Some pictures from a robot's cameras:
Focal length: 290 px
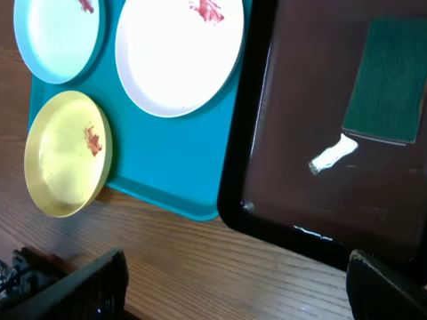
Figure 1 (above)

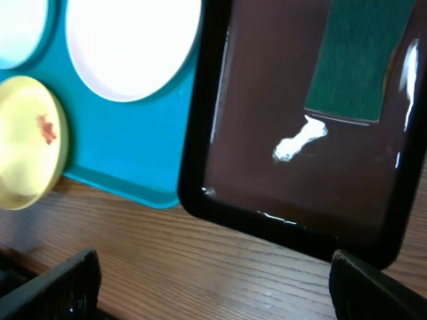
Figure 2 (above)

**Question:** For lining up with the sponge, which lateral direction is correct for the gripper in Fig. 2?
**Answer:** Right.

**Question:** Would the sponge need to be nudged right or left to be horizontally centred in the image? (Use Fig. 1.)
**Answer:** Left.

